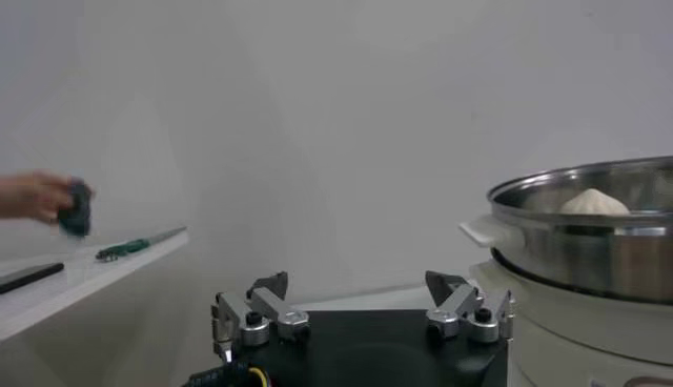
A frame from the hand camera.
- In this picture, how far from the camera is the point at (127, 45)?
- approximately 629mm
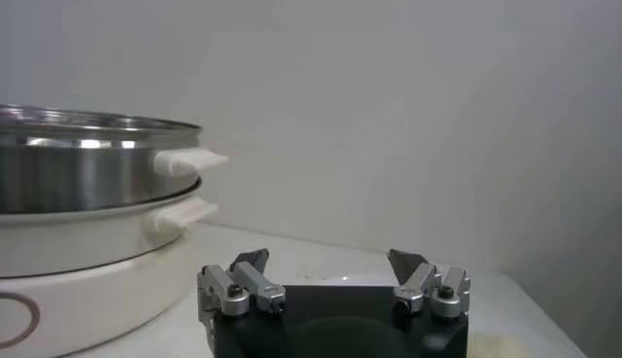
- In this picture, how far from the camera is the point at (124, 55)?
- approximately 653mm
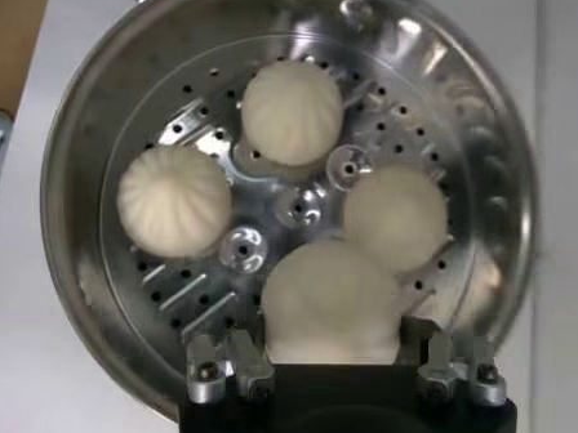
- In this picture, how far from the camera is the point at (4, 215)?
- approximately 450mm
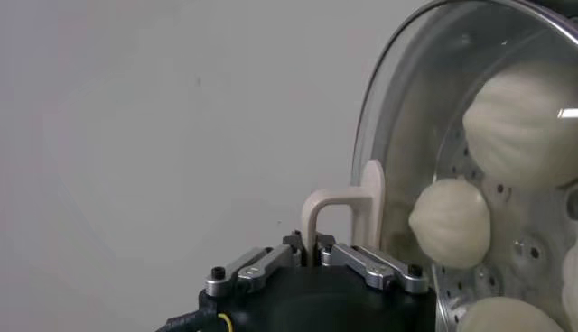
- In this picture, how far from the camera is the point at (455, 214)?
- approximately 241mm
